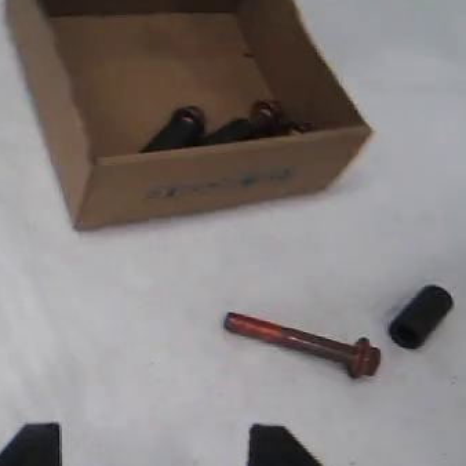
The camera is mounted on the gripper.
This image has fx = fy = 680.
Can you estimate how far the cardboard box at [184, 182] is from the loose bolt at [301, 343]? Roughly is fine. 0.09 m
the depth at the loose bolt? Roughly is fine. 0.32 m
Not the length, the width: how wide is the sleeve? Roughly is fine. 0.02 m
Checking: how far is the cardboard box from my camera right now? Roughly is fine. 0.32 m
